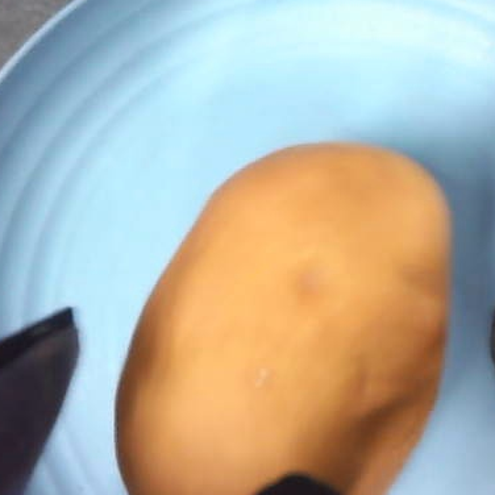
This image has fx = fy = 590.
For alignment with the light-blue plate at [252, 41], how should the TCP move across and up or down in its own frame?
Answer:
Left: 0.4 inches, then up: 2.2 inches.
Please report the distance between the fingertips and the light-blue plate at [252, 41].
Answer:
About 3.1 inches.
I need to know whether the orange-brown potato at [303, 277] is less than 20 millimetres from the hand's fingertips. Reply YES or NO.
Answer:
NO
